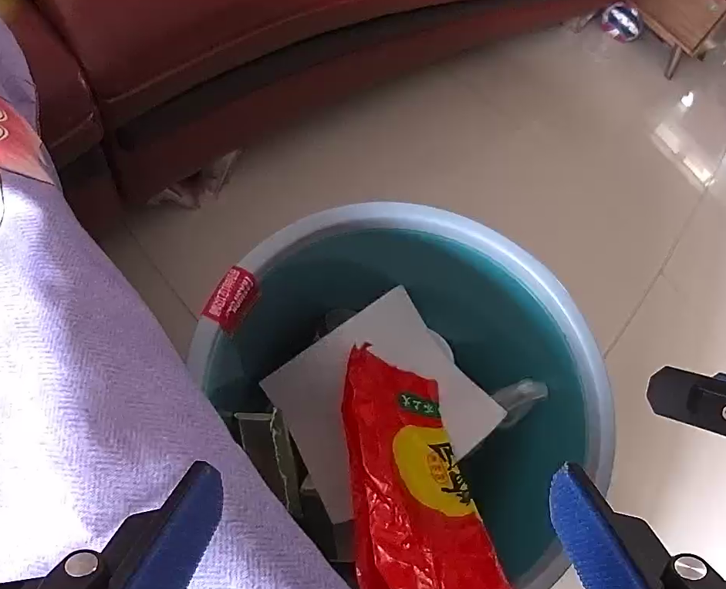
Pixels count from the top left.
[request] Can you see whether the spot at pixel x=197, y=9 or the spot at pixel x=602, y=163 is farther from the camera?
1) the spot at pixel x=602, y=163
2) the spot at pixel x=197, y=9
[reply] 1
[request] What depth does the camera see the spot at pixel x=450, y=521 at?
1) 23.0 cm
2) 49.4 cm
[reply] 1
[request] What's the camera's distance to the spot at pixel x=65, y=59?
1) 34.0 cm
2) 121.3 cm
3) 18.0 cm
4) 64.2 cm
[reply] 1
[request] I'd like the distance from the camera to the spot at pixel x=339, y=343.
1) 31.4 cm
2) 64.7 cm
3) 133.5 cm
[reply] 1
